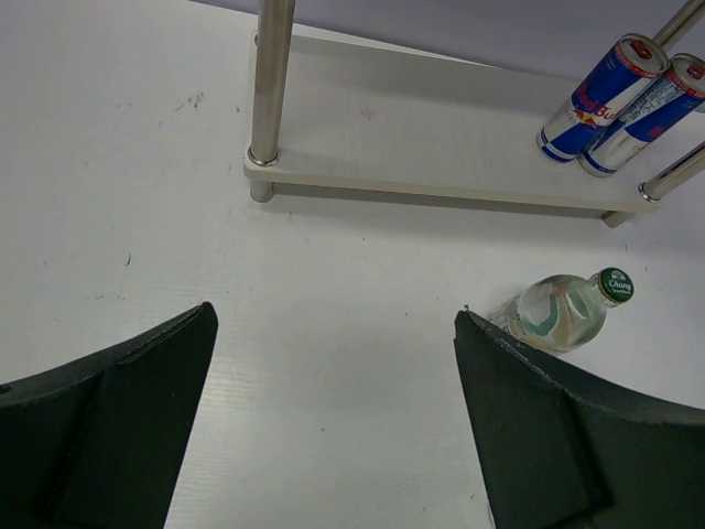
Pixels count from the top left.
1. Quick check: the blue-and-white can at pixel [635, 61] wider than 0.1 metres? True or false?
False.
2. The blue-and-white can at pixel [635, 61] and the green cap at pixel [615, 283]: which is further from the camera? Use a full sentence.
Seen from the camera, of the blue-and-white can at pixel [635, 61] and the green cap at pixel [615, 283] the further one is the blue-and-white can.
3. How far would I have to move to get from the green cap at pixel [615, 283] to the blue-and-white can at pixel [635, 61] in a straight line? In meters, please. A rough figure will do. Use a full sentence.
Measured point to point, the green cap at pixel [615, 283] and the blue-and-white can at pixel [635, 61] are 0.23 metres apart.
